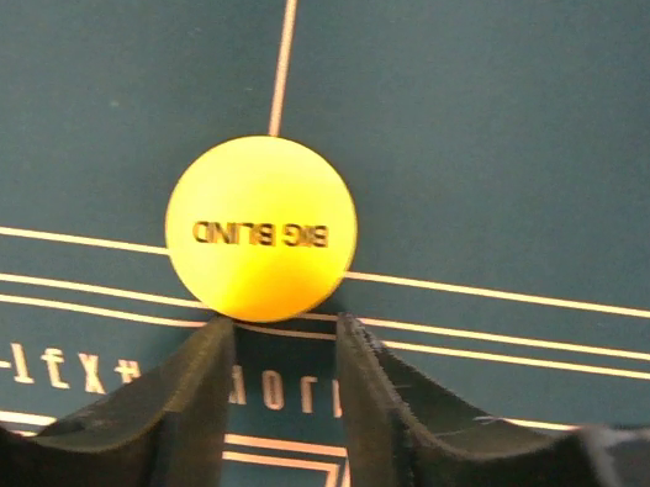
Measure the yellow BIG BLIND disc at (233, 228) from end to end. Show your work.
True size ≈ 4.8 cm
Edges: (165, 228), (355, 228)
Size in the image = 355 - 165 = 190 px
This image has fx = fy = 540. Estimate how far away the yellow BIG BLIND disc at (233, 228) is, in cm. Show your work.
Distance from the camera = focal length * true size / size in the image = 540 * 4.8 / 190 = 13.6 cm
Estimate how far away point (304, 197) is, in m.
0.132
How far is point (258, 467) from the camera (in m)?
0.165
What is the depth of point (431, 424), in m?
0.076
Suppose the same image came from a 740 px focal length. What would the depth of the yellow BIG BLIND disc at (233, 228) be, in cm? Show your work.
Distance from the camera = focal length * true size / size in the image = 740 * 4.8 / 190 = 18.7 cm
